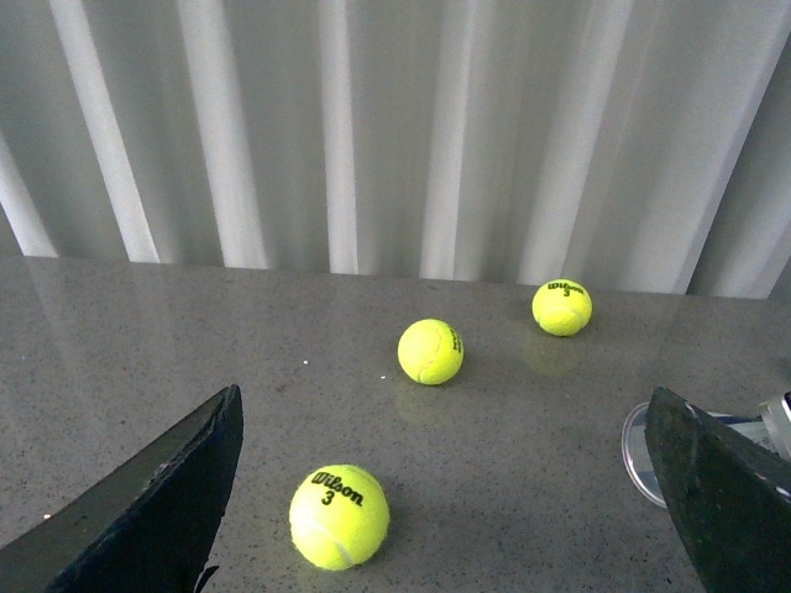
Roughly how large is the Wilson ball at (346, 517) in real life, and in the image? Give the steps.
True span ≈ 6.7 cm
Edge pixels: (289, 517), (388, 517)
Span in the image = 388 - 289 = 99 px
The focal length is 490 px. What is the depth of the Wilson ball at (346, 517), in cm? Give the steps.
Depth = focal length * true span / span in the image = 490 * 6.7 / 99 = 33.2 cm
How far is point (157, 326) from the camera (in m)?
0.584
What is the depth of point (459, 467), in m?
0.426
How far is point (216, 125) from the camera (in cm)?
60.6
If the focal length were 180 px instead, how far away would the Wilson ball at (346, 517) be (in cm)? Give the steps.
Depth = focal length * true span / span in the image = 180 * 6.7 / 99 = 12.2 cm
